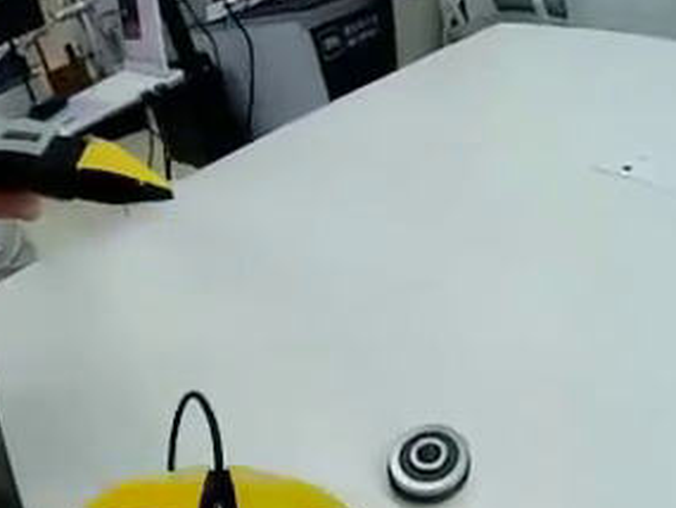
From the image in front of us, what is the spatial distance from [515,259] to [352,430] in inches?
7.51

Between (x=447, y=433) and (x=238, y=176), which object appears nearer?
(x=447, y=433)

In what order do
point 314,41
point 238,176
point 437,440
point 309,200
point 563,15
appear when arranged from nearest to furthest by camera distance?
point 437,440
point 309,200
point 238,176
point 563,15
point 314,41

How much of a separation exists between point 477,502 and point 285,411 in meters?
0.134

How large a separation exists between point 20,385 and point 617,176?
23.25 inches

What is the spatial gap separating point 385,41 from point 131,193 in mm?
2355

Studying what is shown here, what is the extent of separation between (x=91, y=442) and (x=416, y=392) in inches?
8.64

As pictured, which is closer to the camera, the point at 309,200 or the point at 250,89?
the point at 309,200

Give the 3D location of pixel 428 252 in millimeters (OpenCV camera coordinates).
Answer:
(76, -1, 417)

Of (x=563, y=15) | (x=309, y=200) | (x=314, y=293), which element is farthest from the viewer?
(x=563, y=15)

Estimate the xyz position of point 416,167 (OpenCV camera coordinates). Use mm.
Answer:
(89, -93, 547)

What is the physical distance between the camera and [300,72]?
2227 mm

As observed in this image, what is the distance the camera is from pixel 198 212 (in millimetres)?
560

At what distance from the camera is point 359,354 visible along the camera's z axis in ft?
1.110

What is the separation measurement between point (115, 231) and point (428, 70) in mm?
594

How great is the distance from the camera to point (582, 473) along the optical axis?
0.756 ft

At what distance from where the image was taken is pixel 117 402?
33.2 cm

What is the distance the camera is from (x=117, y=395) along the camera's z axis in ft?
1.104

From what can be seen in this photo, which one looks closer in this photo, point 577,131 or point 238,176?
point 577,131

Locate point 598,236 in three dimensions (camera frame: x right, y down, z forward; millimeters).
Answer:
(224, -12, 385)

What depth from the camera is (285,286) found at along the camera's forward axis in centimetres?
41.7

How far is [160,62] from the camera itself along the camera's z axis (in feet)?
2.311

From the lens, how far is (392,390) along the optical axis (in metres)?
0.306
